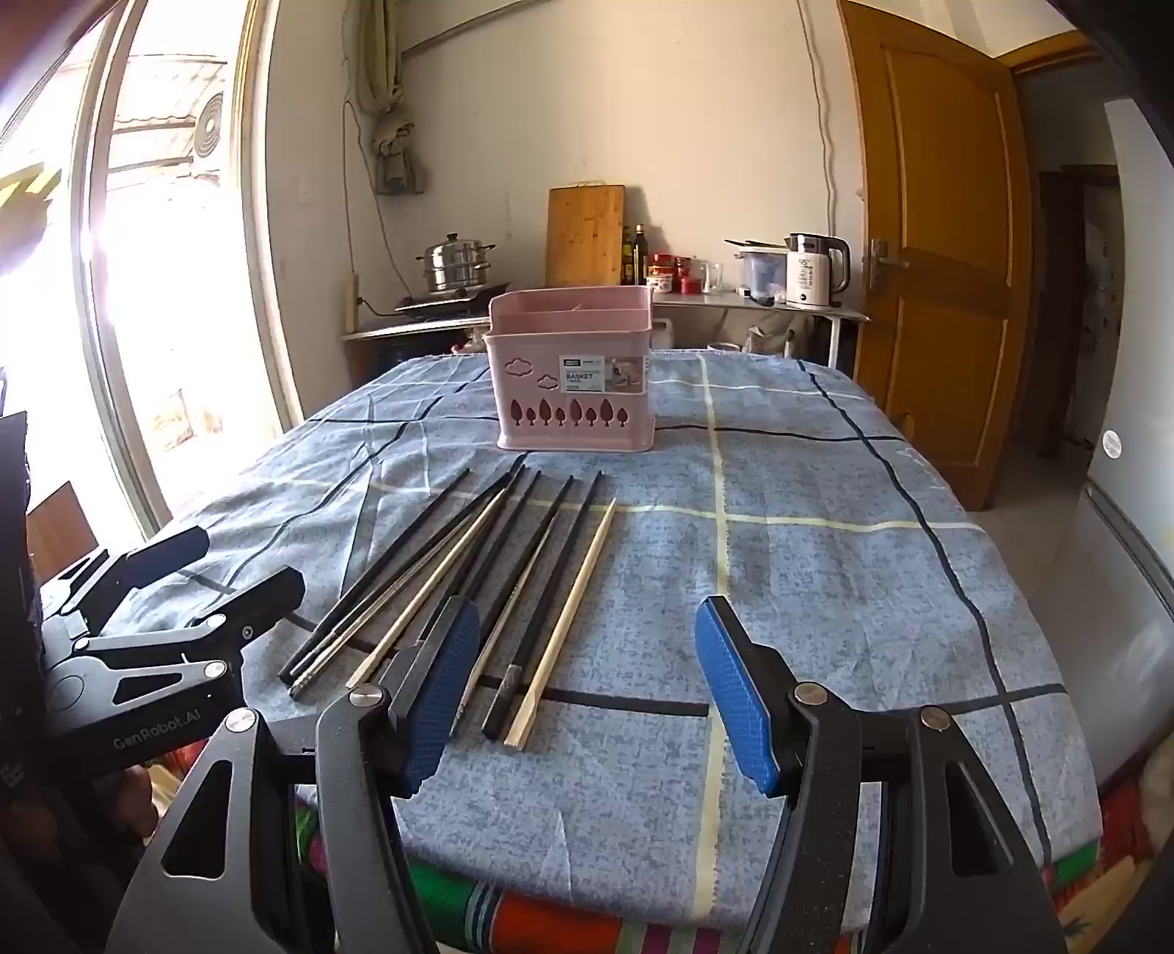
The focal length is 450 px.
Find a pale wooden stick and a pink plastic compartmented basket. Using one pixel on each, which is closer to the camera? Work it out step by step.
Pale wooden stick: at (527, 710), depth ~ 18.2 cm
Pink plastic compartmented basket: at (569, 352), depth ~ 37.0 cm
Depths: 18.2 < 37.0
Answer: pale wooden stick
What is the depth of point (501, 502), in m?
0.336
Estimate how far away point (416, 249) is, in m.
1.734
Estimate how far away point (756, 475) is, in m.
0.345
